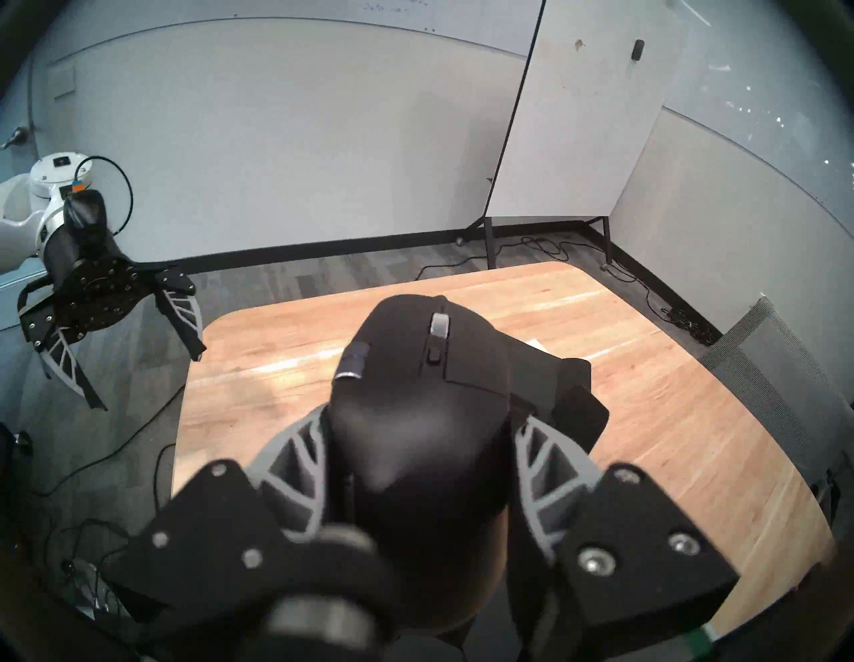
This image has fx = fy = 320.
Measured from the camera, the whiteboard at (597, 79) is 155 centimeters away.
